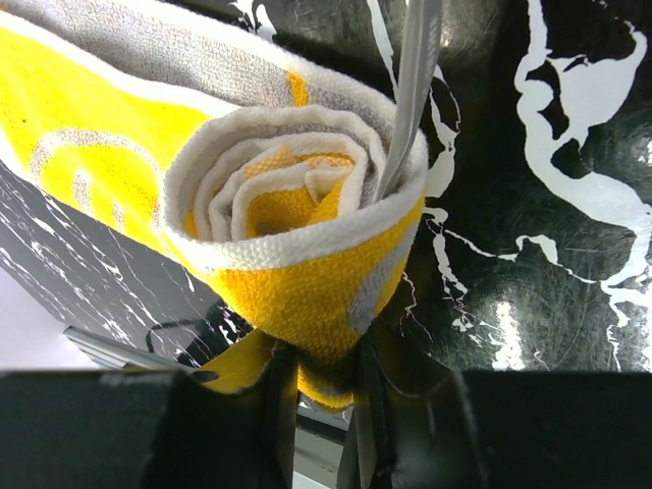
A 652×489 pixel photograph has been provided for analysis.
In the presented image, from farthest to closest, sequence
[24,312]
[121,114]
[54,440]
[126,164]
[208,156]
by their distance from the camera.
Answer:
[24,312]
[126,164]
[121,114]
[208,156]
[54,440]

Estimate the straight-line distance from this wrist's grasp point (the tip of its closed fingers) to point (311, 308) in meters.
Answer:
0.057

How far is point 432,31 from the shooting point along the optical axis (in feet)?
0.297

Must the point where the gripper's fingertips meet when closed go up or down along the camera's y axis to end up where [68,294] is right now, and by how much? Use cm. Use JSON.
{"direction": "down", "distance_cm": 3.5}

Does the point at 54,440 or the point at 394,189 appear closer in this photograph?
the point at 54,440

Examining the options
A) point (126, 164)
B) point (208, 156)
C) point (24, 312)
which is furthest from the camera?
point (24, 312)

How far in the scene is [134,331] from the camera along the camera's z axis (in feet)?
1.354

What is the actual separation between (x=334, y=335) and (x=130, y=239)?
0.208m

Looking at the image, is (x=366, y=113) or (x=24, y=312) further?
(x=24, y=312)

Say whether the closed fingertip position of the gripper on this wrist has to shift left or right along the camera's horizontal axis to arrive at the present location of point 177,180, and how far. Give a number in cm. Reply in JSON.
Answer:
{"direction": "left", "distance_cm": 3.9}

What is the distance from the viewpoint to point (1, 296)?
601 mm

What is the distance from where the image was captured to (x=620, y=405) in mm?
32

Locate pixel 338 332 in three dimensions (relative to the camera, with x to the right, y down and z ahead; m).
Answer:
(0.002, 0.021, 0.101)

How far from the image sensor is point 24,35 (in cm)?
14.6

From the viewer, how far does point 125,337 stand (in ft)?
1.498

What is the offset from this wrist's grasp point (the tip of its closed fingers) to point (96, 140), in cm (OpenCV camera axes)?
(-10.0, -6.7, 2.3)

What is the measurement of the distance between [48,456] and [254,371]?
0.048 metres

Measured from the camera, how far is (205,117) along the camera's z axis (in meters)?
0.128

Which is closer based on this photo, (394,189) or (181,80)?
(394,189)

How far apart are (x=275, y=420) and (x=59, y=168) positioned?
0.619 feet

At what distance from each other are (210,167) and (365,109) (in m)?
0.046

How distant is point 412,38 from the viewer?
0.093 metres

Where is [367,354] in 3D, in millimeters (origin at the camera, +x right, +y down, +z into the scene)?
(8, 23, 89)

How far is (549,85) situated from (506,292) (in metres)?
0.067

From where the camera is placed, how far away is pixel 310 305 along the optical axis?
0.092 m

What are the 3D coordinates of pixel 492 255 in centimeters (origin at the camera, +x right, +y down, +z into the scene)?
(5.0, 0.2, 12.3)

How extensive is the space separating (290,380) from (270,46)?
0.090 meters
